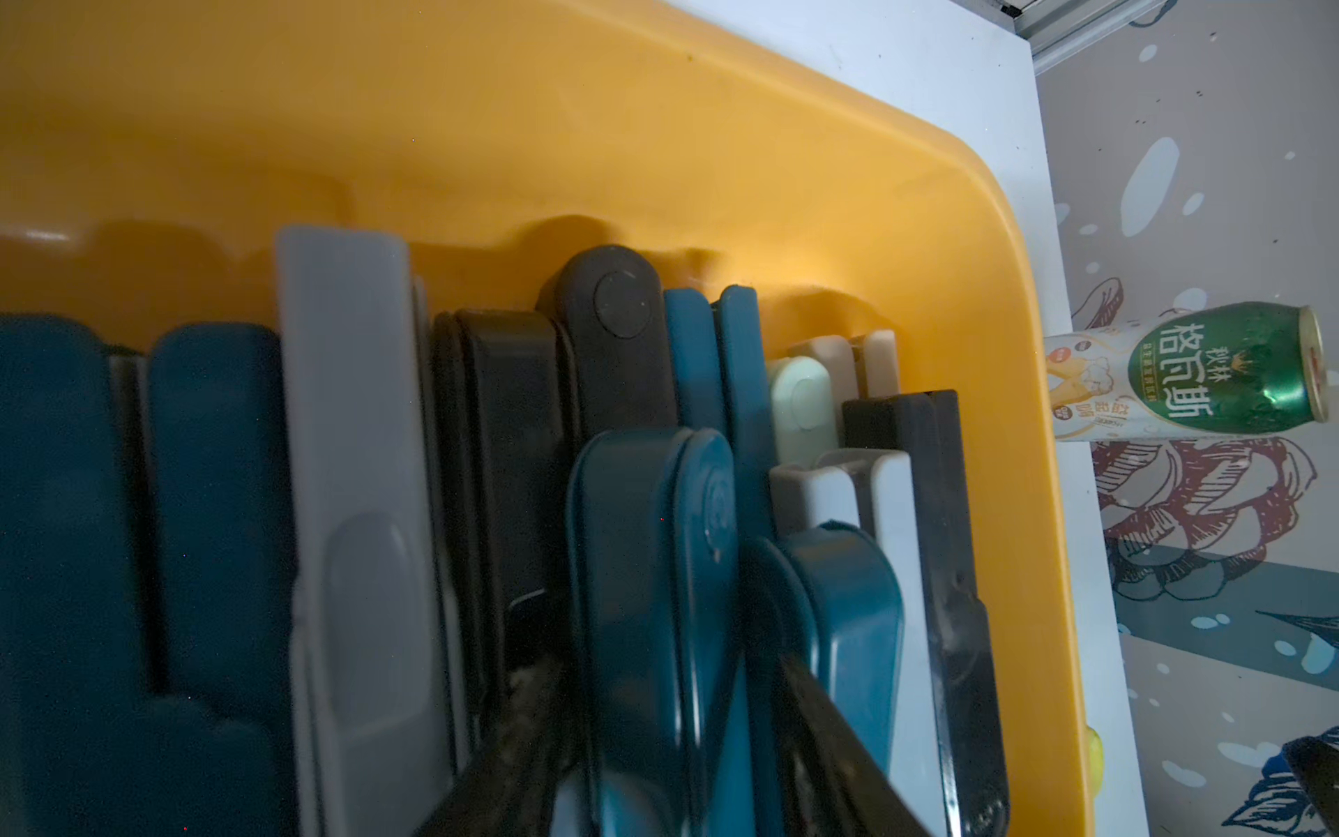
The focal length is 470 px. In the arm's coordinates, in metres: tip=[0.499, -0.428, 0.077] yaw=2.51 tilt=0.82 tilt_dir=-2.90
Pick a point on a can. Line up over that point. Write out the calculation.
Can: pixel (1220, 370)
Where the gripper would land: (667, 674)
Offset right in the image ≈ 0.293 m
Offset up in the image ≈ 0.083 m
Image right, in the arm's axes = (cos(yaw), sin(yaw)) = (cos(2.51), sin(2.51)) = (-0.807, 0.590)
Image up, in the arm's axes = (-sin(yaw), cos(yaw)) = (-0.590, -0.807)
Move = offset right × image right + offset up × image up = 0.293 × (-0.807, 0.590) + 0.083 × (-0.590, -0.807) = (-0.285, 0.106) m
New position = tip + move = (0.499, -0.428) + (-0.285, 0.106) = (0.214, -0.322) m
Distance to move = √((-0.285)² + 0.106²) = 0.304 m
Lined up before the move (within 0.02 m)? 0.304 ≥ 0.02, so no
